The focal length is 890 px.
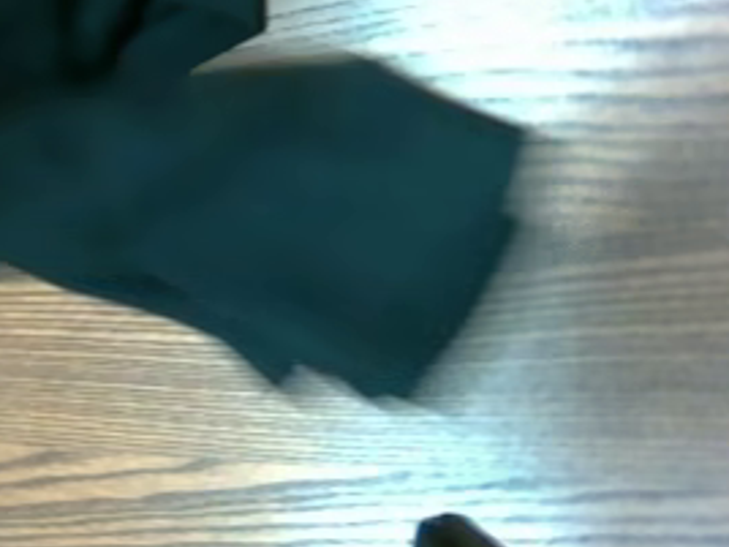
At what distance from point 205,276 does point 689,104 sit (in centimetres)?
17.6

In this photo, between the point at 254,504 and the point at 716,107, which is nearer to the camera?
the point at 716,107

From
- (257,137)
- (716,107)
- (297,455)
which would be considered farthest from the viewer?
(297,455)

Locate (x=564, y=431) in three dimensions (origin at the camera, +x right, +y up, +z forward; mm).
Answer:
(69, -56, 337)

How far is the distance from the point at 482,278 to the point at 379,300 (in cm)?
3.7

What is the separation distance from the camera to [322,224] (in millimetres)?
327

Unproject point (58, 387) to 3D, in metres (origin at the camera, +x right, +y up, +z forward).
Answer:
(-0.137, -0.052, 0.381)

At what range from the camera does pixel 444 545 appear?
0.088m

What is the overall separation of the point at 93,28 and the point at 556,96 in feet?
0.561

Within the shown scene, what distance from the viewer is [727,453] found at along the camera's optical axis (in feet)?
1.074

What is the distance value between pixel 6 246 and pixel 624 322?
0.239 m

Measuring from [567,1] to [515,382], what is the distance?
0.438 ft

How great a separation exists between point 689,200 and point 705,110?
2.9 centimetres

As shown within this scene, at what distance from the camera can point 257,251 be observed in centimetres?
33.3

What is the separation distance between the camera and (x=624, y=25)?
0.986 feet

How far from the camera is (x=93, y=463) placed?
1.269ft

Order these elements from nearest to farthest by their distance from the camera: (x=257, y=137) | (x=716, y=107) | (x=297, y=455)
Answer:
(x=716, y=107) → (x=257, y=137) → (x=297, y=455)

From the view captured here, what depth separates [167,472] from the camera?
37.9 cm

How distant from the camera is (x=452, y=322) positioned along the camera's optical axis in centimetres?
33.5

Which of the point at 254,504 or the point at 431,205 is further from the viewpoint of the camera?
the point at 254,504

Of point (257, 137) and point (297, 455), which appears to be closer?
point (257, 137)

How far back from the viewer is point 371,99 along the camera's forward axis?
31.9cm

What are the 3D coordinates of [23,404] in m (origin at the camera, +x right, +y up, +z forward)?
(-0.157, -0.061, 0.388)
